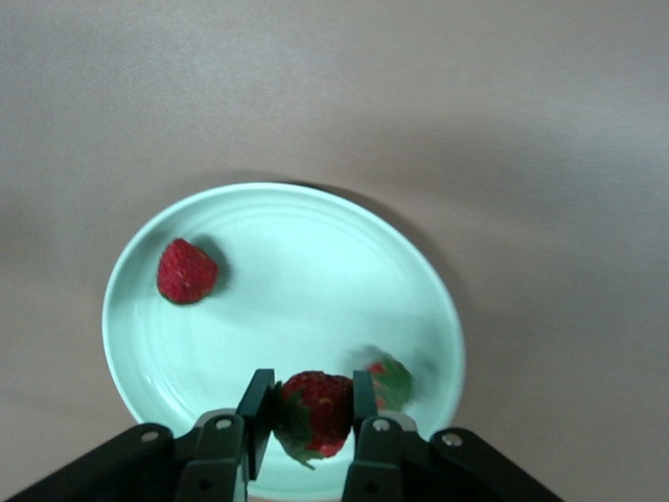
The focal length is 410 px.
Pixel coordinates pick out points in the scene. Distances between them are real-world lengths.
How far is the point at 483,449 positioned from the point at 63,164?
0.24 m

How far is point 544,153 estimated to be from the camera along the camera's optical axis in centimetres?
19.5

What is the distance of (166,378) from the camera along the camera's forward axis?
0.805 ft

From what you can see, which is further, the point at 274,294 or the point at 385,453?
the point at 274,294

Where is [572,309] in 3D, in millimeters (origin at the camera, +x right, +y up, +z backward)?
(127, -29, -218)

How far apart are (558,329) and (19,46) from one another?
1.044 feet

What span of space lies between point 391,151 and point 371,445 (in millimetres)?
139

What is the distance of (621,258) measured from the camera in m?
0.21

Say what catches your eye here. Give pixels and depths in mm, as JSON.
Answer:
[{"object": "plate", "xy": [314, 271], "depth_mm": 218}]

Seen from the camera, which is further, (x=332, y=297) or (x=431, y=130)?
(x=332, y=297)

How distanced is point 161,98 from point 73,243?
10.2cm

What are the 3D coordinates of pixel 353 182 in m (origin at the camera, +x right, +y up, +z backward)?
(0.008, 0.037, -0.208)

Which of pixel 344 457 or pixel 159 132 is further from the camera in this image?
pixel 344 457

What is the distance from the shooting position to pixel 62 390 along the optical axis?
0.27 meters

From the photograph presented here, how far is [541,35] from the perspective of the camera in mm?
179

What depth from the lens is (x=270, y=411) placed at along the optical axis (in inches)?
5.94

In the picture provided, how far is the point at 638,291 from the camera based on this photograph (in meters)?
0.21

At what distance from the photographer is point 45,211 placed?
231mm
